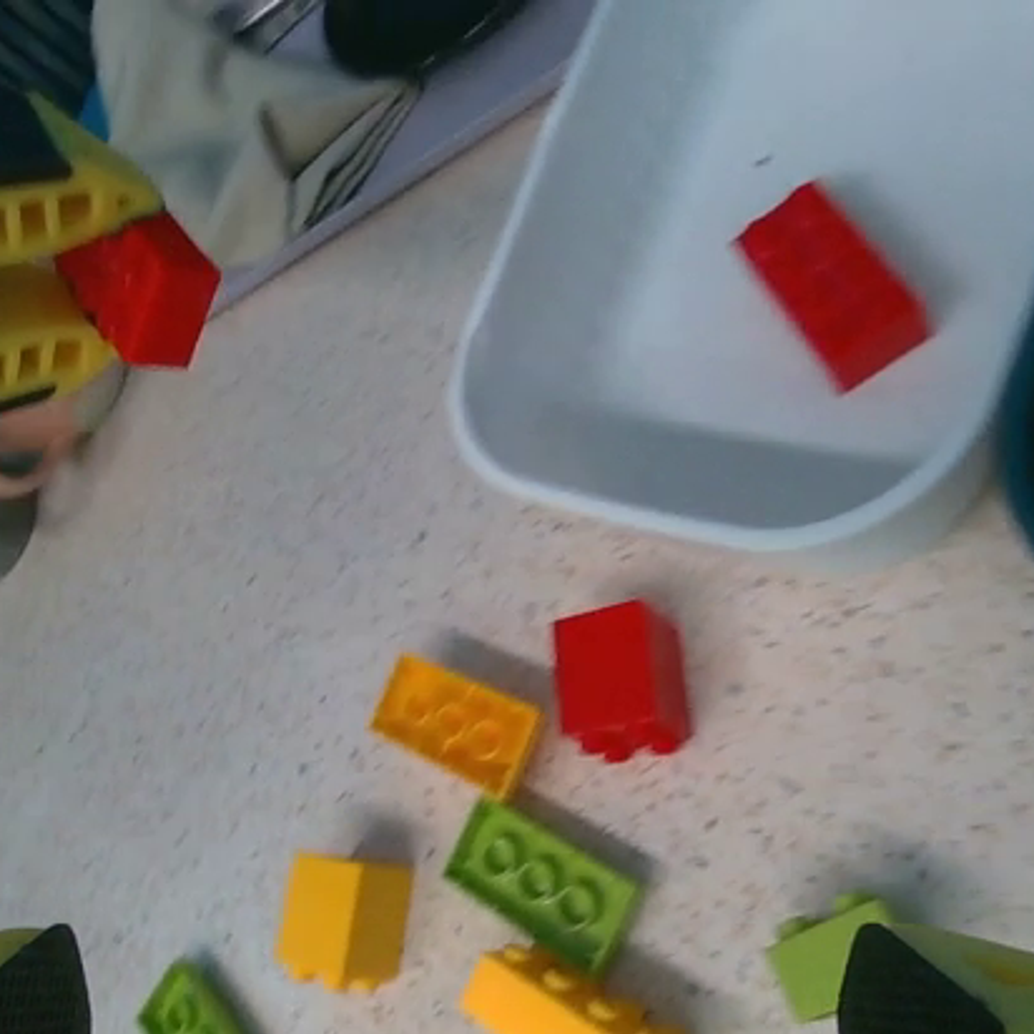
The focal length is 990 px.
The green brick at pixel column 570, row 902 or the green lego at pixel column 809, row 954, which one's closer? The green lego is in front.
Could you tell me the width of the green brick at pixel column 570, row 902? About 3.1 cm, judging by the image.
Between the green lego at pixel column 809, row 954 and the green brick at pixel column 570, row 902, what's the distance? They're about 8.2 cm apart.
